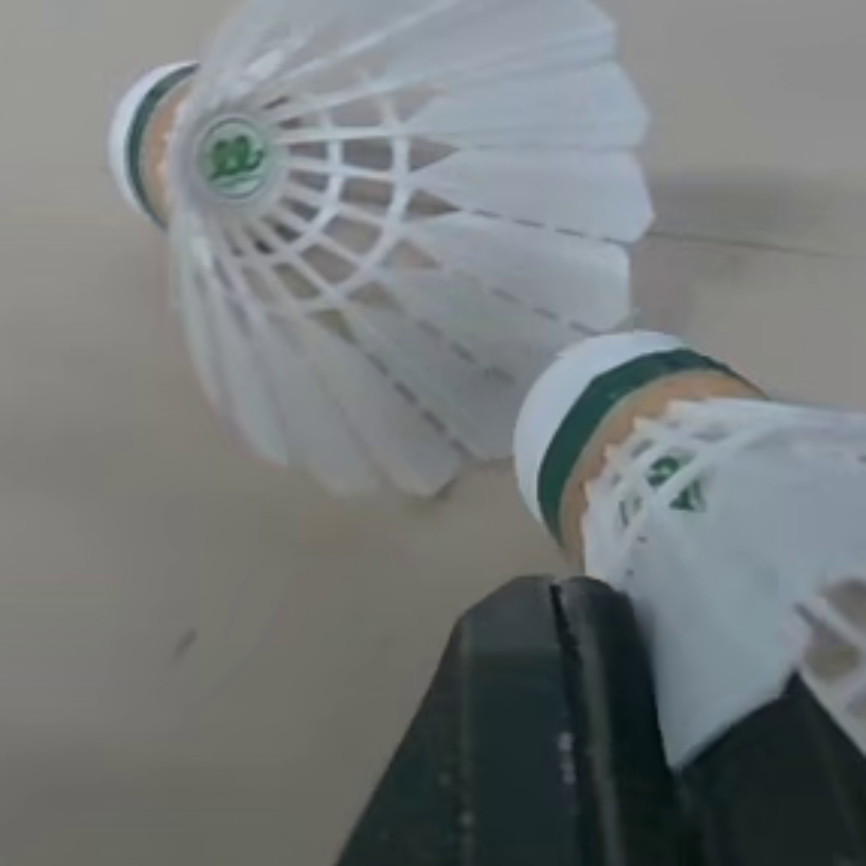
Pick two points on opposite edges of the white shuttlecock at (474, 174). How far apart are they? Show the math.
Actual span ≈ 6.7 cm
Edges: (176, 297), (640, 107)
Span in pixels = √((640 - 176)² + (297 - 107)²) = 501 px
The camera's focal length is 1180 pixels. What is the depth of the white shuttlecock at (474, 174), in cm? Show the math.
Depth = focal length × actual span / span in pixels = 1180 × 6.7 / 501 = 15.8 cm
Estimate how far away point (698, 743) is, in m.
0.068
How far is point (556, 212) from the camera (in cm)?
16.0
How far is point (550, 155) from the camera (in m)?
0.159
